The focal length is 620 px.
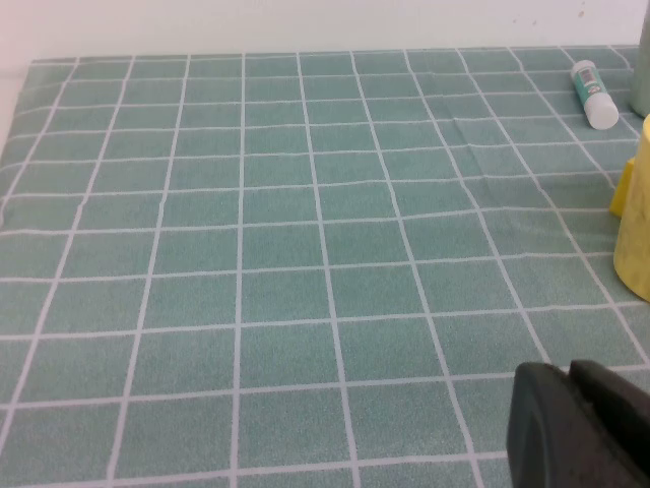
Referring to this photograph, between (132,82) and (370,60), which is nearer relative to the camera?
(132,82)

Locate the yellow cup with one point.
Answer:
(636, 229)

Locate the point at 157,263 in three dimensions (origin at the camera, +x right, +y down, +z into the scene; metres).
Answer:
(-0.091, 0.007, 0.335)

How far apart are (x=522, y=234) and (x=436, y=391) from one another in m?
0.130

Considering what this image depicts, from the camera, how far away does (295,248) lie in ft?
1.138

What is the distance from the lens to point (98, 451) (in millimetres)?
247

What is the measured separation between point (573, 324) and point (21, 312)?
0.270m

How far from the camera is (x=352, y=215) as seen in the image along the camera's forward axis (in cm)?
37.2

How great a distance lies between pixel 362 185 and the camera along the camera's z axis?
39.7 cm

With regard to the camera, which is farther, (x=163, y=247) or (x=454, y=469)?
(x=163, y=247)

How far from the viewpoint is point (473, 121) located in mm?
464

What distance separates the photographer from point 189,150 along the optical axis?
16.76 inches

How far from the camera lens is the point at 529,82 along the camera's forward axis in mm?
517

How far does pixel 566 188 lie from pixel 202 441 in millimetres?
275

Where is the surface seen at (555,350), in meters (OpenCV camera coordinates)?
(0.107, 0.047, 0.292)

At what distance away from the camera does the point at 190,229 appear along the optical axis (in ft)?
1.178

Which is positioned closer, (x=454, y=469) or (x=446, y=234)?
(x=454, y=469)

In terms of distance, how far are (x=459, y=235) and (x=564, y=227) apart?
63 millimetres
